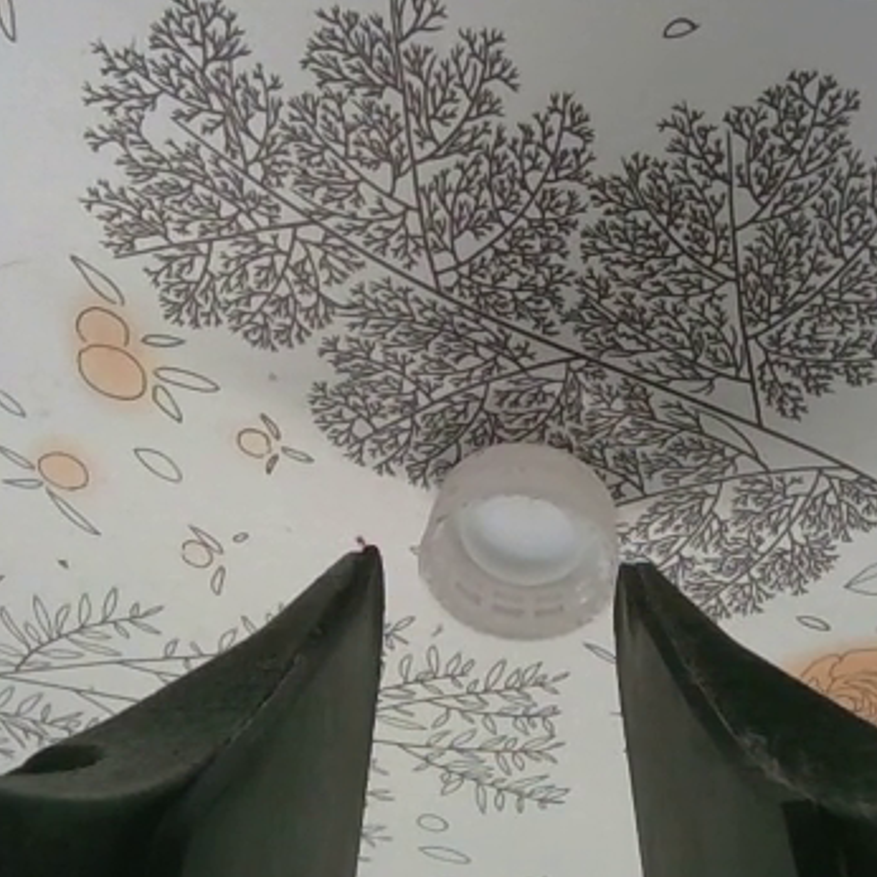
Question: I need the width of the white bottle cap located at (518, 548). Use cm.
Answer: 3.1 centimeters

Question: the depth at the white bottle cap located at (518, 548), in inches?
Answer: 6.1 inches

